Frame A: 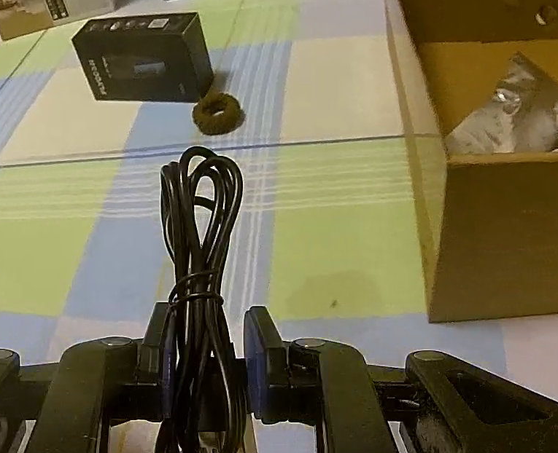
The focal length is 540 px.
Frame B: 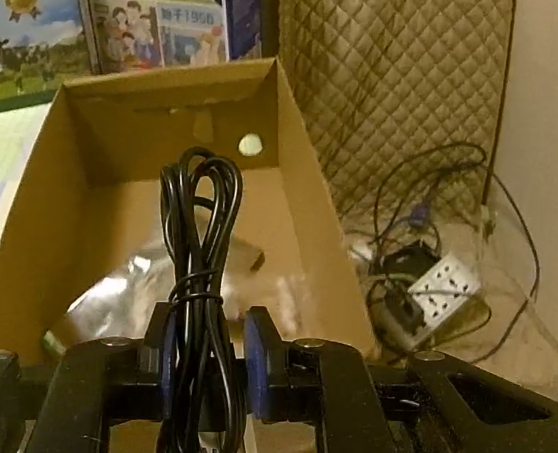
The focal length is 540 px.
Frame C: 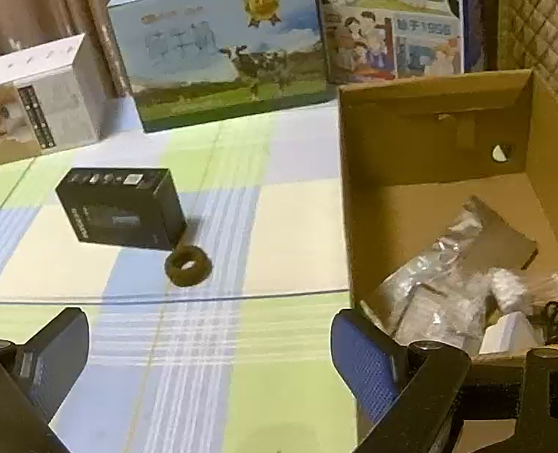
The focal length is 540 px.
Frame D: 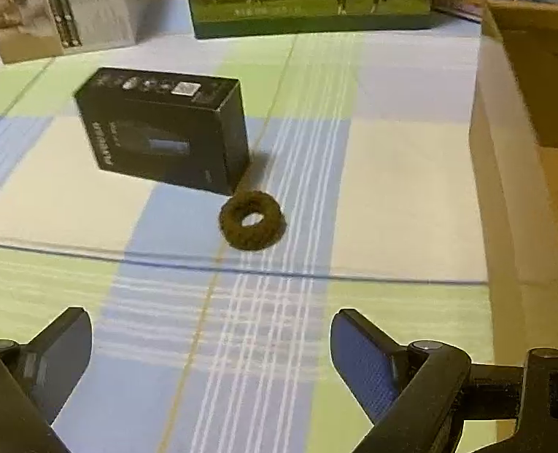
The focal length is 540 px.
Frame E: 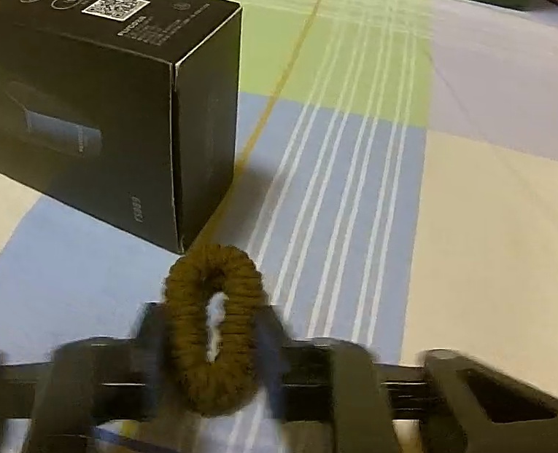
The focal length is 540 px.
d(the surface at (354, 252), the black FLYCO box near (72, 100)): 4.5 inches
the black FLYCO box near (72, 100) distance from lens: 6.2 inches
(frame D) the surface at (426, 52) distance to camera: 21.9 inches
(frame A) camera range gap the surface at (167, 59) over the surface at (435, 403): 16.3 inches
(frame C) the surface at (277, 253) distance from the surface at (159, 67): 13.2 inches
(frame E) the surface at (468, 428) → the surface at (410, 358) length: 4.3 inches
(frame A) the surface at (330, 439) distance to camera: 2.7 inches
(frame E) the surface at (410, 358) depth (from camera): 6.9 inches
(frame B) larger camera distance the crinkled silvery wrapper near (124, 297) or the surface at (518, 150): The surface at (518, 150)
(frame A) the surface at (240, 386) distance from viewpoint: 4.9 inches
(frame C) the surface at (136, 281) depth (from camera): 21.8 inches
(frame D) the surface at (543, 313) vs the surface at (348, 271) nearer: The surface at (543, 313)
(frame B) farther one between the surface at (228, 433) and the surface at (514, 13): The surface at (514, 13)
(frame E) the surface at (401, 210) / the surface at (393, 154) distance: 1.4 inches
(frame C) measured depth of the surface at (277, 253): 22.1 inches
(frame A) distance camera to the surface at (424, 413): 3.2 inches
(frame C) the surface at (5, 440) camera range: 2.4 inches
